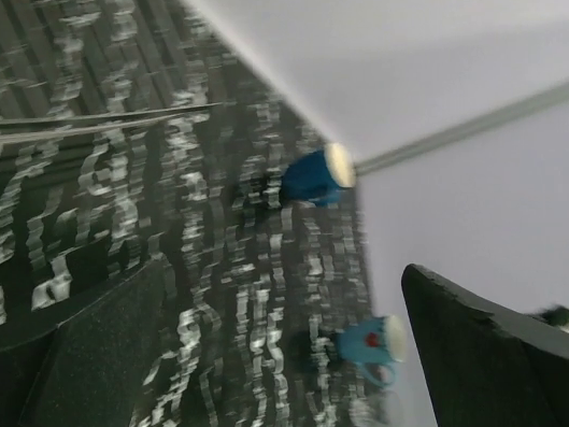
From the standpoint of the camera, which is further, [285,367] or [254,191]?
[254,191]

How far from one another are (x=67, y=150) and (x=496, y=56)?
84.0 cm

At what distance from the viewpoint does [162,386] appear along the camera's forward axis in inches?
17.07

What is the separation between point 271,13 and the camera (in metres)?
0.757

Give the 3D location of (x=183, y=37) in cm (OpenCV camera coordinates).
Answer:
(-15.8, -27.5, 65.9)

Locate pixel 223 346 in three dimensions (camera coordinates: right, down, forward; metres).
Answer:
(-0.077, 0.168, 0.525)

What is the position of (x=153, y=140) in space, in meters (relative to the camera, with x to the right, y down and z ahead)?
(-0.166, -0.092, 0.533)

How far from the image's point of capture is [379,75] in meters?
0.904

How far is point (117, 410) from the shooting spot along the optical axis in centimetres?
11.0

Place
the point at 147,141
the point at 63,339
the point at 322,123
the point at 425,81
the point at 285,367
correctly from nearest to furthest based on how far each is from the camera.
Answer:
the point at 63,339, the point at 147,141, the point at 285,367, the point at 425,81, the point at 322,123

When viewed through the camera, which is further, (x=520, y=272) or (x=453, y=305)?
(x=520, y=272)

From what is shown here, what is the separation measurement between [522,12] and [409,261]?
56.6 centimetres

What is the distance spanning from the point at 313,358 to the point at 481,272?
1.505ft

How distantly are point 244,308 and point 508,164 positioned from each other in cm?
73.2

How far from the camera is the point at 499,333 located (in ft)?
0.281

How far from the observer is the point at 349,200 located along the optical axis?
3.396 ft

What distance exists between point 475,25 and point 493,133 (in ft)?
0.996

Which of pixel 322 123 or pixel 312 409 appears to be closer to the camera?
pixel 312 409

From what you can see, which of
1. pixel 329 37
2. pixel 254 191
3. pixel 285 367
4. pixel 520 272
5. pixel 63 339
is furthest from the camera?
pixel 520 272

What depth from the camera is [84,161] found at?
17.29 inches

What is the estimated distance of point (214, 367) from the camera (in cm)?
50.2

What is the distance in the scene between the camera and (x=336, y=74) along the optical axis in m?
0.894

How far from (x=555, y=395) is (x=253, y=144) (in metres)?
0.691
